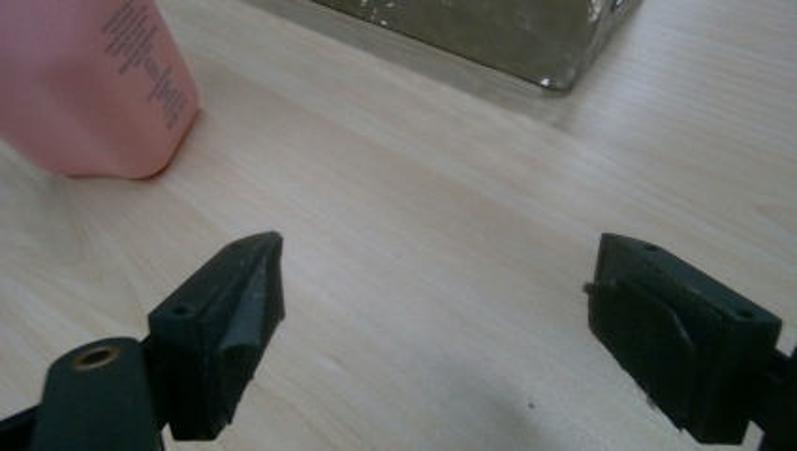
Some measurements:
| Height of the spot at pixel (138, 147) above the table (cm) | 2.3 |
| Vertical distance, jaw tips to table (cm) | 5.2 |
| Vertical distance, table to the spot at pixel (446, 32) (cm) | 1.6 |
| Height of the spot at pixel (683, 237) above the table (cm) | 0.0 |
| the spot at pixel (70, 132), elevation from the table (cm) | 3.8 |
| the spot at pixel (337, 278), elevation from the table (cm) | 0.0 |
